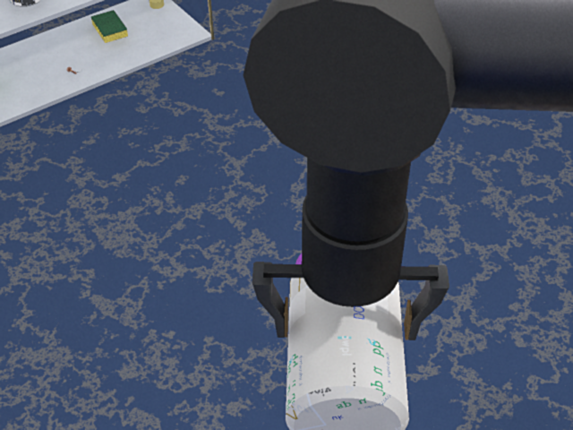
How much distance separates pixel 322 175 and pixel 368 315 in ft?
0.53

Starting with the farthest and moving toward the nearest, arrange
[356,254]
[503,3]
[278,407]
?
[278,407], [356,254], [503,3]

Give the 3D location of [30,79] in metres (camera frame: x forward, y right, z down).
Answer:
(2.367, -0.694, -0.368)

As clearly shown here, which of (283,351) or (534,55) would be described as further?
(283,351)

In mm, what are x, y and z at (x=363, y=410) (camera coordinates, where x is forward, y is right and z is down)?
(606, 54, 136)

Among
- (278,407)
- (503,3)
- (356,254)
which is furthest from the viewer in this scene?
(278,407)

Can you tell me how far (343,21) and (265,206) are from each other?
1639 mm

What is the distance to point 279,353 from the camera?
1750mm

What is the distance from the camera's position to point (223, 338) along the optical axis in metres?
1.78

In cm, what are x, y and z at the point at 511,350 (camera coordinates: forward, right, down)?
(174.7, 45.1, 27.2)

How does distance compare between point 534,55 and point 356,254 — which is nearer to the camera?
point 534,55

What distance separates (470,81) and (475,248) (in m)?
1.55

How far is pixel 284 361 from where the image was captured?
68.35 inches

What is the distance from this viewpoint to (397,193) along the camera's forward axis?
0.52 metres

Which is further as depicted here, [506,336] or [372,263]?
[506,336]

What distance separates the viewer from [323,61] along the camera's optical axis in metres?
0.42

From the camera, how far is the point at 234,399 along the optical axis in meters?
1.68

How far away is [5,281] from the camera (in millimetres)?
1889

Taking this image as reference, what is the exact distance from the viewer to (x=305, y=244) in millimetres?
573

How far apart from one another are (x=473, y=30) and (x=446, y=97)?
3.4 cm

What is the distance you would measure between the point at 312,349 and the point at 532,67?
0.29m

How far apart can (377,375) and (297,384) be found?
0.187 ft

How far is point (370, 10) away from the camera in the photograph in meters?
0.39
